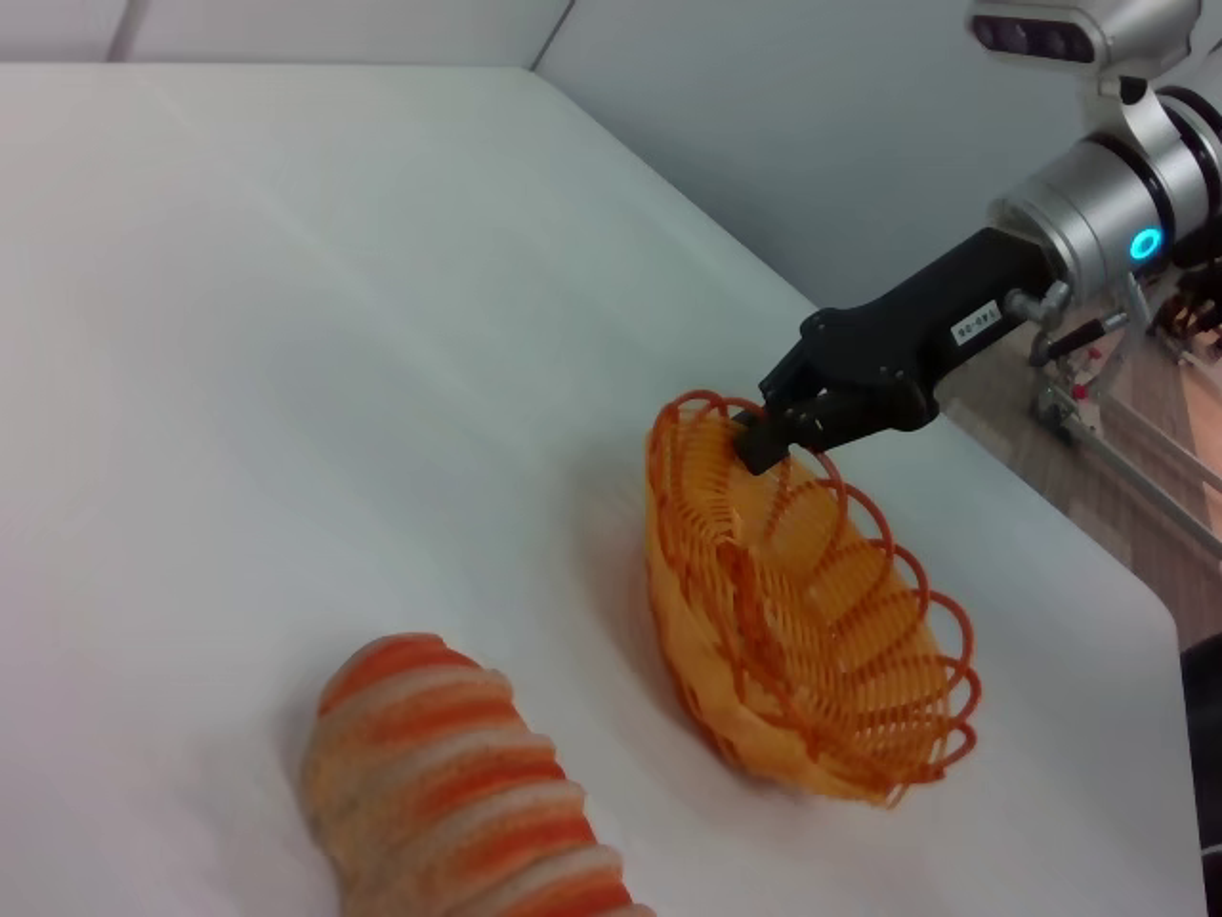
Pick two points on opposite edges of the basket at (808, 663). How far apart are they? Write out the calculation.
Real size ≈ 14.6 cm
Opposite edges: (648, 452), (926, 782)
Size in pixels = √((926 − 648)² + (782 − 452)²) = 431 px
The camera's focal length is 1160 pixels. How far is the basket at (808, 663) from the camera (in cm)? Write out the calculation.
Distance from the camera = focal length × real size ÷ size in pixels = 1160 × 14.6 ÷ 431 = 39.3 cm
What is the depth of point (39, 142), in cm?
41.3
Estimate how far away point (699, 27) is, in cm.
77.5
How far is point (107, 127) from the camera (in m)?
0.446
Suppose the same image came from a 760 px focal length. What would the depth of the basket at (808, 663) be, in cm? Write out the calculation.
Distance from the camera = focal length × real size ÷ size in pixels = 760 × 14.6 ÷ 431 = 25.7 cm
